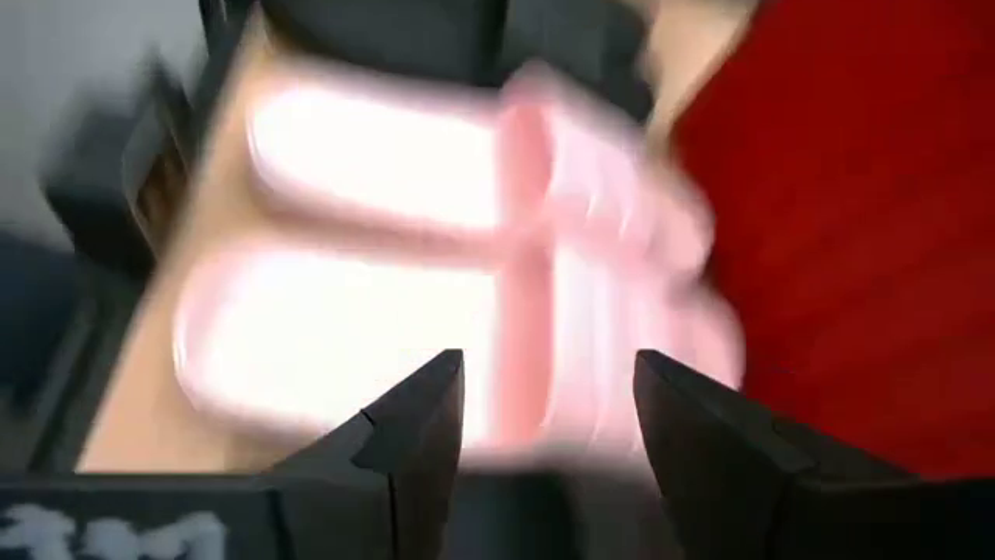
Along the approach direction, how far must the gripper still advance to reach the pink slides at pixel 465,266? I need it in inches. Around 5.8 in
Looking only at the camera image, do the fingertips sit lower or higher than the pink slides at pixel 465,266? Lower
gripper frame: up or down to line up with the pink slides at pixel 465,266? Down
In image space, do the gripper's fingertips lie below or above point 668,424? Above
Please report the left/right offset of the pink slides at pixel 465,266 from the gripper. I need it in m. Left by 0.028 m
